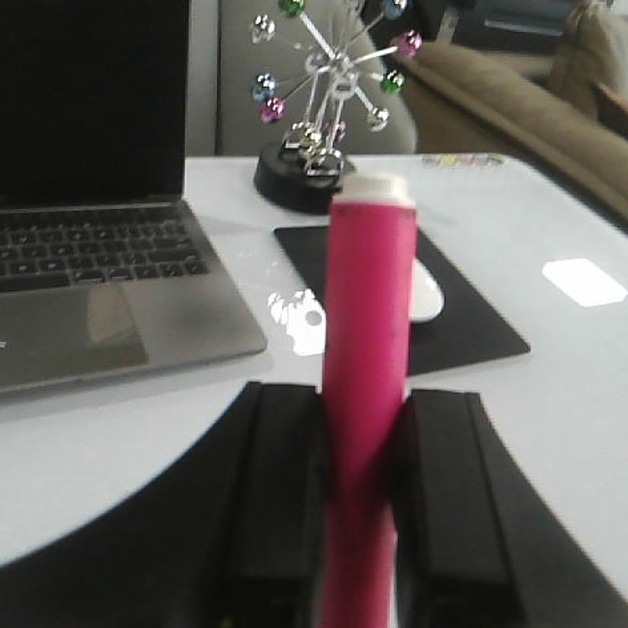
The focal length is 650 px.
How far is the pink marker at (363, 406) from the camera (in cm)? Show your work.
Physical size ≈ 1.2 cm
Edge pixels: (324, 405), (399, 408)
Size in the image = √((399 - 324)² + (408 - 405)²) = 75 px
Depth = focal length · physical size / size in the image = 650 · 1.2 / 75 = 10.4 cm
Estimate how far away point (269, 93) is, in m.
0.597
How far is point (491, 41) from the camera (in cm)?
181.4
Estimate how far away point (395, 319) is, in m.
0.106
